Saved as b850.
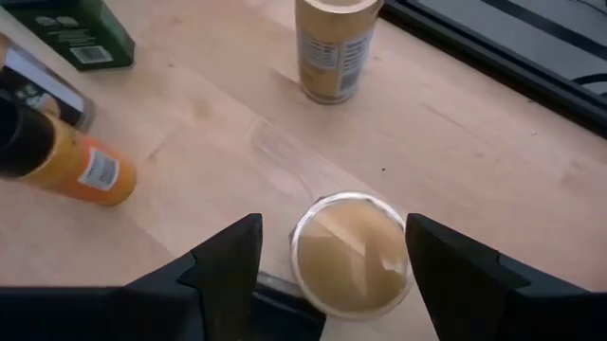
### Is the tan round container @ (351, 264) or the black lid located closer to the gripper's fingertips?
The tan round container

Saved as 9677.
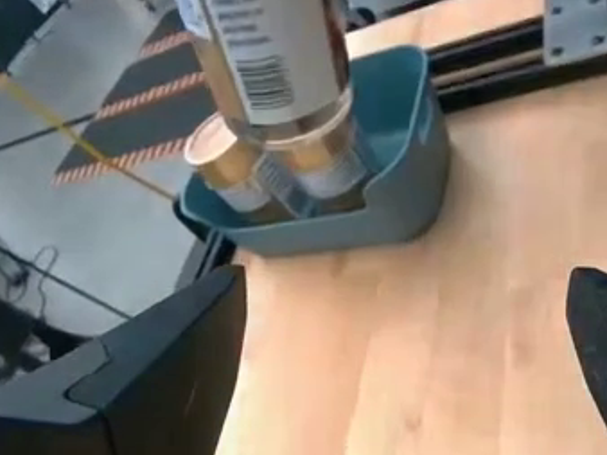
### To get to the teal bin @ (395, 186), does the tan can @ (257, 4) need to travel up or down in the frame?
Down

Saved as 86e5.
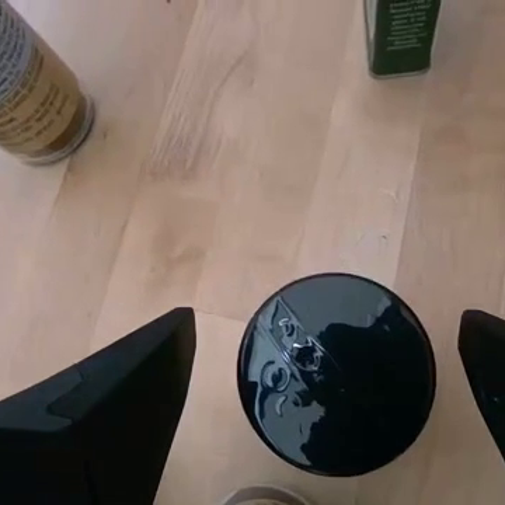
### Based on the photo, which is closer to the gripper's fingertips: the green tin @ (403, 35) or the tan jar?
The green tin

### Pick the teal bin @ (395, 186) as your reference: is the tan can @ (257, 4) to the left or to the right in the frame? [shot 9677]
Left

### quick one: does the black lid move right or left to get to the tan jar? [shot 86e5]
Left

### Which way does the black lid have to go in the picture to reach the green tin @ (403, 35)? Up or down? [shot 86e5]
Up

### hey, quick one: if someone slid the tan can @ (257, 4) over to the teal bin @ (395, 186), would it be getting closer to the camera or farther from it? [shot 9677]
Farther

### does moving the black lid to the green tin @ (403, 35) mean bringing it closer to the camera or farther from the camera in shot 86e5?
Farther

